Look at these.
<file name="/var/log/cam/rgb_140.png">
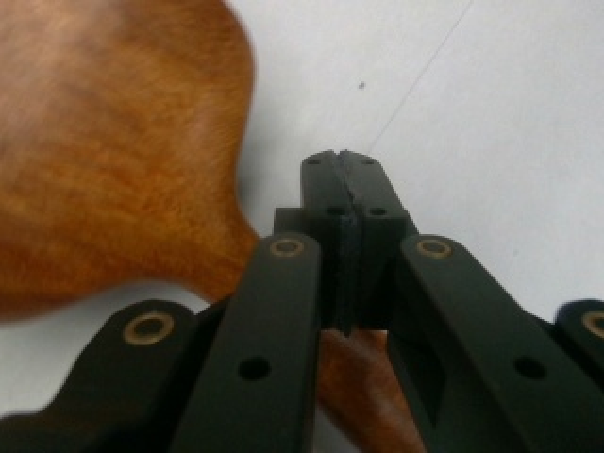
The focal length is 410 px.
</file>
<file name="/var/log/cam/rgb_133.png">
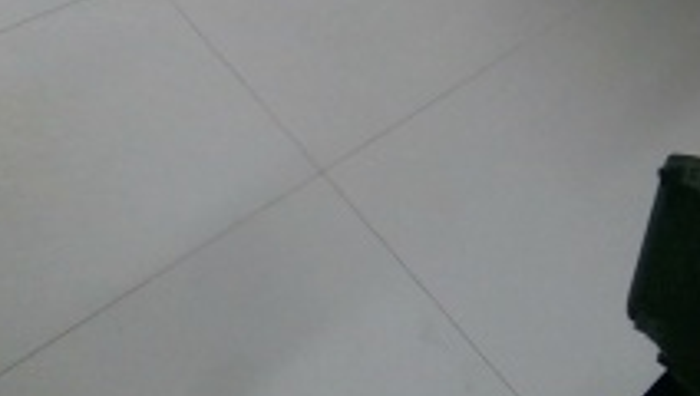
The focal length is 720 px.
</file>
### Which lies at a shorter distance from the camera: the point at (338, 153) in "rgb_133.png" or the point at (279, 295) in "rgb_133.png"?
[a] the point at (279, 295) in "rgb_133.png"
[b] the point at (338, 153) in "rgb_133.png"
a

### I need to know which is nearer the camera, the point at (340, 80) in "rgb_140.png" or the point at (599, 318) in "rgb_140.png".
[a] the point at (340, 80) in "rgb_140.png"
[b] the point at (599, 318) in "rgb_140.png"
b

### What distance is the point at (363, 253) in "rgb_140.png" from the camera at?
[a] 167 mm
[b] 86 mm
b

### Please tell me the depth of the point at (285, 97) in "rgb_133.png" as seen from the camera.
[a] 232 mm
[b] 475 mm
a

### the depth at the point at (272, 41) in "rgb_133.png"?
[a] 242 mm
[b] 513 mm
a

